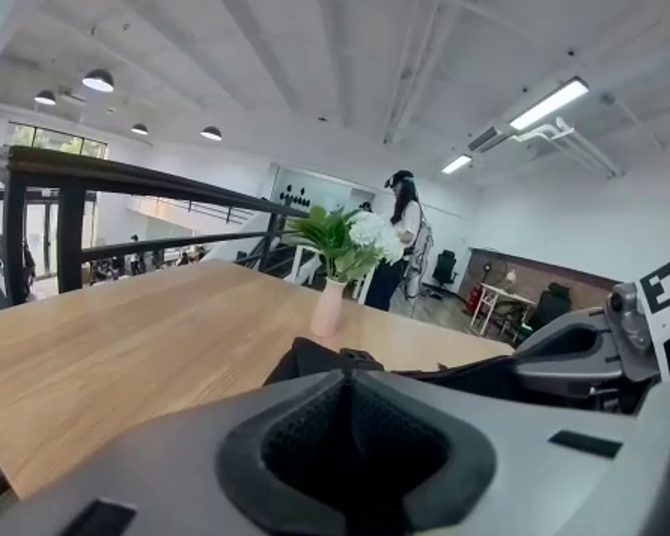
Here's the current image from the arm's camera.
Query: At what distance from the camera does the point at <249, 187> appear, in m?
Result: 5.35
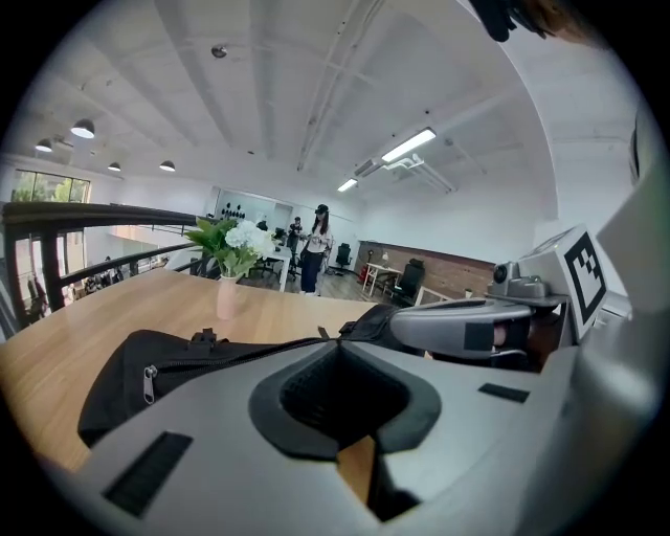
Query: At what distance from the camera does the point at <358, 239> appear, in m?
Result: 5.98
